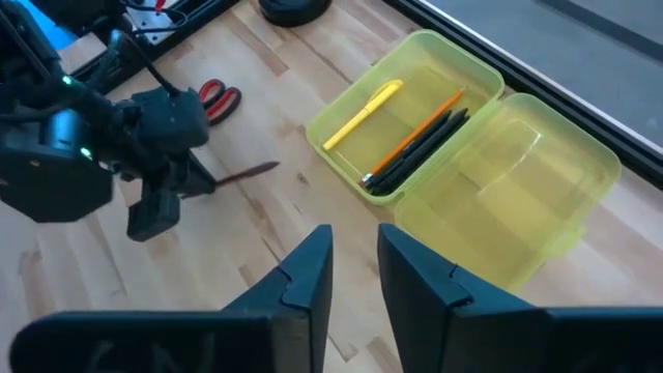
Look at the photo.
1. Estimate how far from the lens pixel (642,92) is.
1.253 metres.
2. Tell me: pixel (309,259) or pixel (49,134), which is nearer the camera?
Pixel (309,259).
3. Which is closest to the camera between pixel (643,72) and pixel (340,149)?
Pixel (340,149).
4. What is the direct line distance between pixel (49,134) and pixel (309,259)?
0.247 metres.
